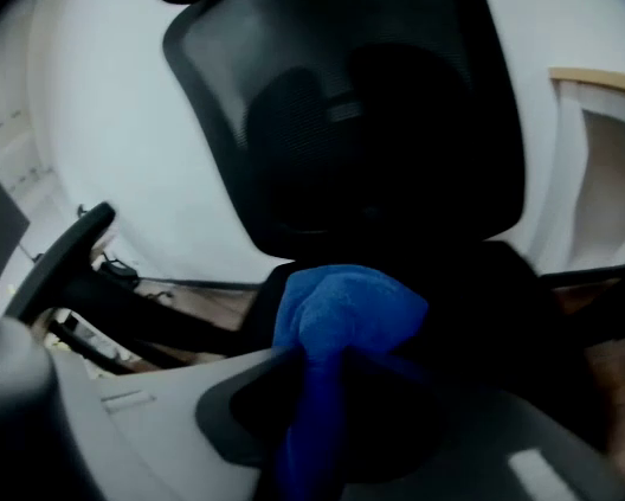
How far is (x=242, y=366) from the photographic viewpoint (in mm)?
65

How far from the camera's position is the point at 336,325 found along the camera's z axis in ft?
0.319

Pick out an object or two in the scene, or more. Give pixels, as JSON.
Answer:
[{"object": "cloth", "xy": [347, 308]}]

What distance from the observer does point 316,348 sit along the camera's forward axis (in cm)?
9.2

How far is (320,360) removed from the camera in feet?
0.295

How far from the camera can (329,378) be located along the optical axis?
0.289 feet

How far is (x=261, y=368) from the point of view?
0.065 metres

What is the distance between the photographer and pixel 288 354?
0.082 metres

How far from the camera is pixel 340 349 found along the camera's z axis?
9.2 cm
